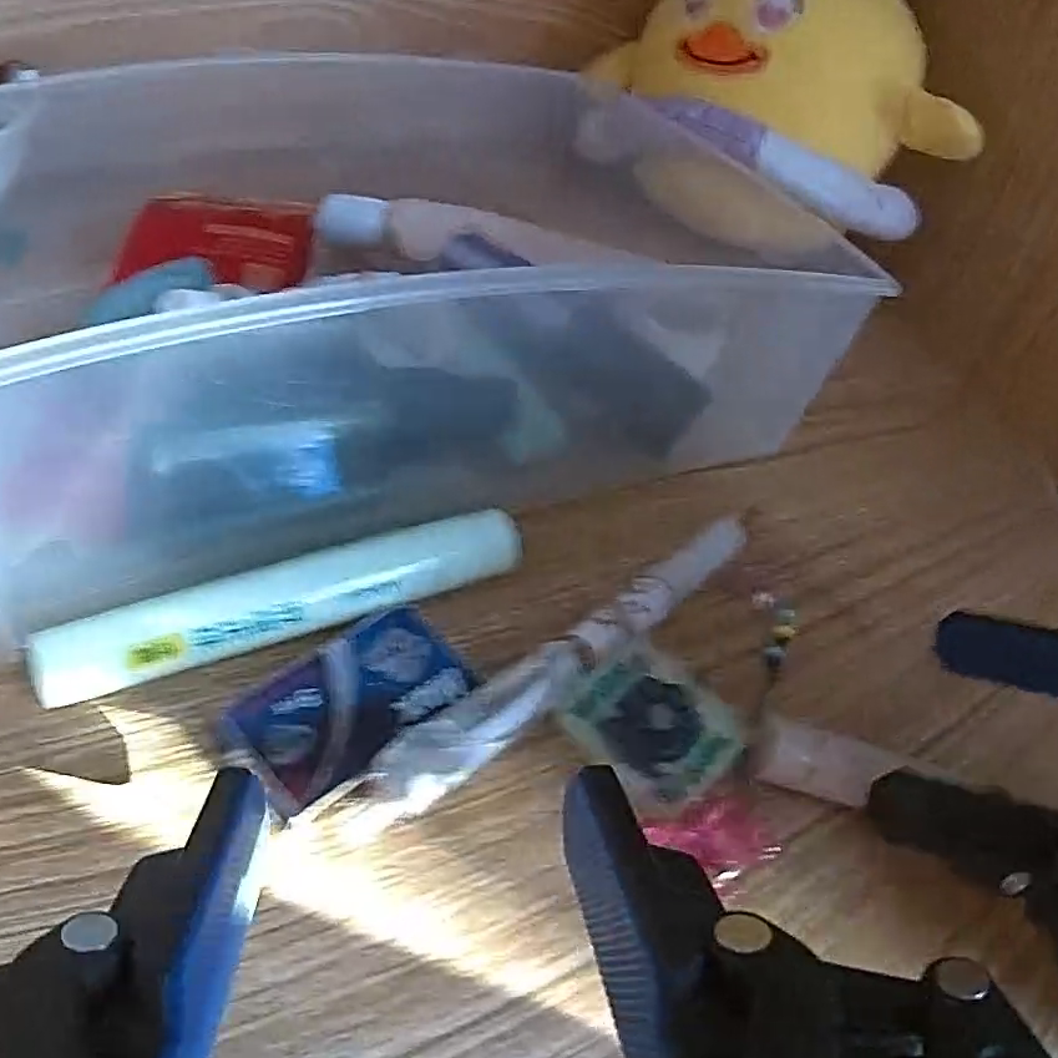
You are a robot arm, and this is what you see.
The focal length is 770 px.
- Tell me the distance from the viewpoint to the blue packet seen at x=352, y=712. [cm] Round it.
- Around 15 cm.
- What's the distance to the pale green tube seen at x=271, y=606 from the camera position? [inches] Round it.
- Maybe 6 in.
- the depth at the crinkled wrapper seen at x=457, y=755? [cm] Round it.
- I'd estimate 14 cm.
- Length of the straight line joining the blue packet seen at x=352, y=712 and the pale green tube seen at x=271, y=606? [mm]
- Close to 26 mm.
